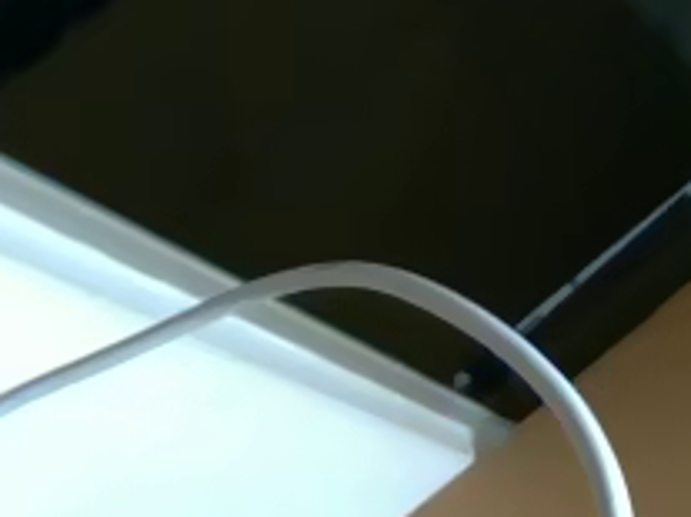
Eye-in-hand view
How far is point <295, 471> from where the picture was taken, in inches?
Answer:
36.4 inches.
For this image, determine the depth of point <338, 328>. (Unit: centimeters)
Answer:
88.3 centimeters.
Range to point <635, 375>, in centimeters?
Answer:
98.9 centimeters.
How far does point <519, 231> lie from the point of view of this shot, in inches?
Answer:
42.0 inches.
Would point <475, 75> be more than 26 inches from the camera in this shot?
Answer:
Yes.
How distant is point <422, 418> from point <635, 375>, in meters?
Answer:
0.205 meters.
